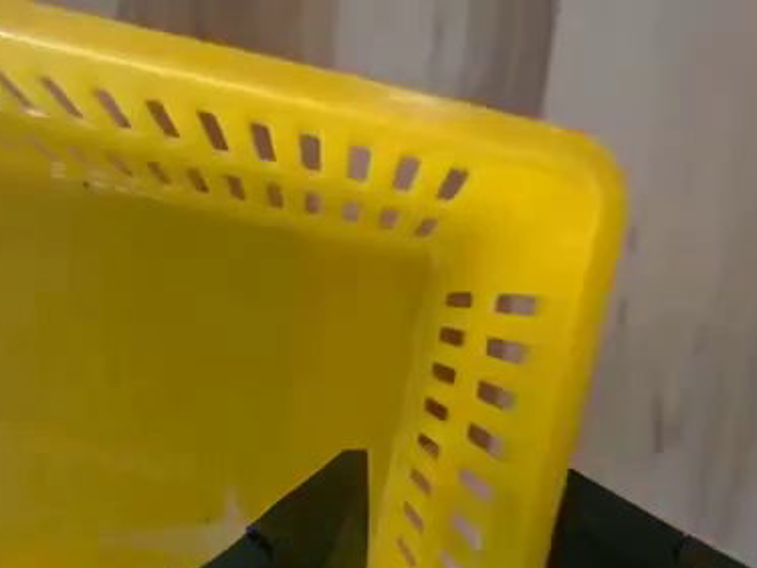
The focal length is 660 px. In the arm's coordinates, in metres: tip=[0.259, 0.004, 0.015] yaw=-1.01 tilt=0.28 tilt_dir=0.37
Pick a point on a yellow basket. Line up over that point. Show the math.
Yellow basket: pixel (154, 263)
Where the gripper would land: (454, 483)
Gap right in the image ≈ -0.057 m
Gap up in the image ≈ 0.038 m
Image right, in the arm's axes = (cos(yaw), sin(yaw)) = (cos(-1.01), sin(-1.01)) = (0.532, -0.847)
Image up, in the arm's axes = (-sin(yaw), cos(yaw)) = (0.847, 0.532)
Move = gap right × image right + gap up × image up = -0.057 × (0.532, -0.847) + 0.038 × (0.847, 0.532) = (0.002, 0.068) m
Goal = tip + move = (0.259, 0.004) + (0.002, 0.068) = (0.261, 0.072) m
Distance to move = √(0.002² + 0.068²) = 0.068 m
Already lined up (within 0.02 m)? 0.068 ≥ 0.02, so no
